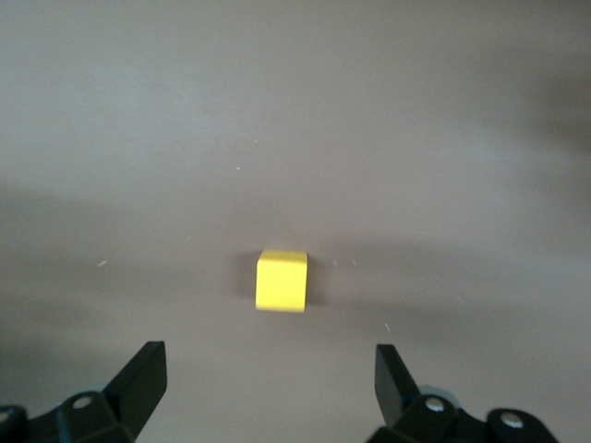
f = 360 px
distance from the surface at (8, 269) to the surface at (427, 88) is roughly 20 inches
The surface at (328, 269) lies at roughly 16 inches from the camera.
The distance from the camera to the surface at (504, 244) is 16 inches.
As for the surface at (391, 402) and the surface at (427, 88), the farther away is the surface at (427, 88).
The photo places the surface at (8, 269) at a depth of 16 inches.
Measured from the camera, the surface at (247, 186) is 16 inches away.
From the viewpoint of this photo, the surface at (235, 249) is 16 inches away.
